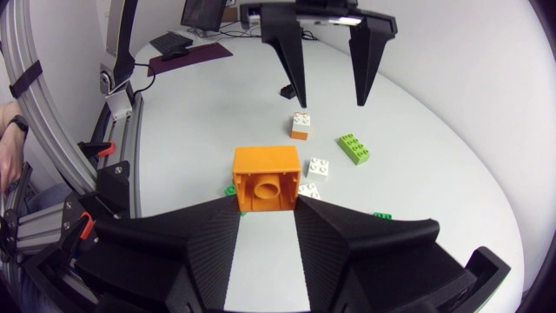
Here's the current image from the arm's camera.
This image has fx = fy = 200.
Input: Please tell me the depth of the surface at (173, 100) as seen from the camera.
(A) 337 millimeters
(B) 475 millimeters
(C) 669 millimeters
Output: B
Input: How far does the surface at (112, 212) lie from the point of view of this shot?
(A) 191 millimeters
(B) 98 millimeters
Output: A
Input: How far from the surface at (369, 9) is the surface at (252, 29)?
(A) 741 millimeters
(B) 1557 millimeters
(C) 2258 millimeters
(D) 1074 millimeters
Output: A
